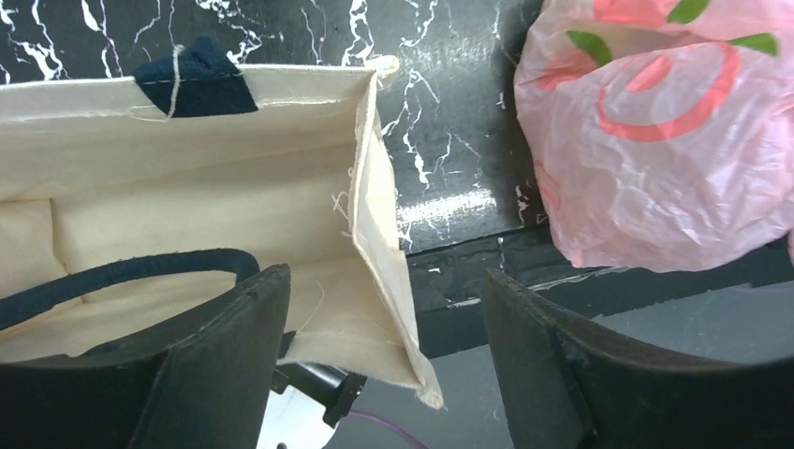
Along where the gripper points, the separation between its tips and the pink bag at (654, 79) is 14.5 cm.
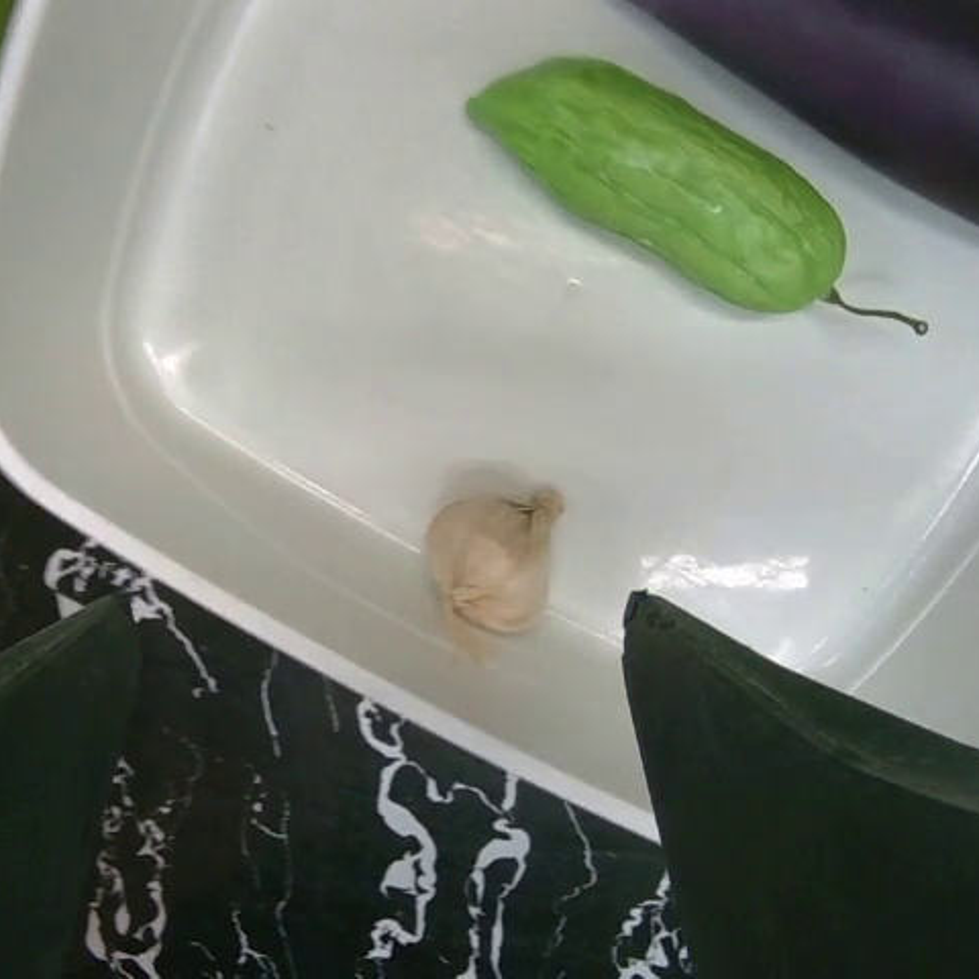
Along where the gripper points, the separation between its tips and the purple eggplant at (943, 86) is 16.5 cm.
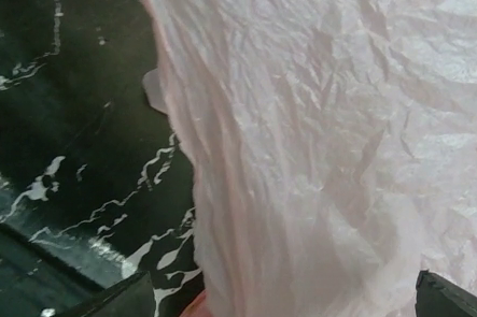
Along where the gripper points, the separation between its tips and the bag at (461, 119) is 3.1 cm.
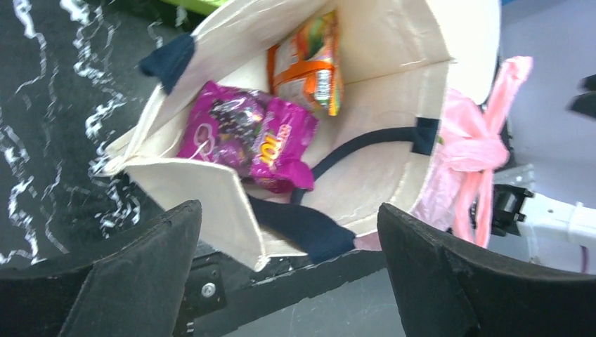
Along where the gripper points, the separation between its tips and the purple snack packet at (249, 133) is 19.9 cm.
